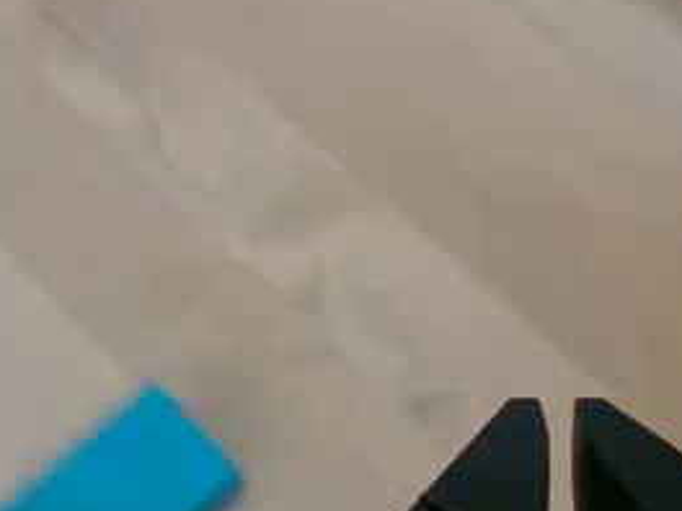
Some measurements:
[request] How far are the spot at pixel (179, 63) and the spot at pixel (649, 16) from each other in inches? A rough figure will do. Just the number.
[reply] 7
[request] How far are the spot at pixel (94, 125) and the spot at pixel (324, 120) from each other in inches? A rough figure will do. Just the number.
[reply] 3
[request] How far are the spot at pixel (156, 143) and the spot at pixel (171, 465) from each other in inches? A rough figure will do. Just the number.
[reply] 4
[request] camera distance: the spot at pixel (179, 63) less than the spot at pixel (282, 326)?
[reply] No
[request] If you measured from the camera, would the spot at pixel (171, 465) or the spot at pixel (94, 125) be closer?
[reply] spot at pixel (171, 465)
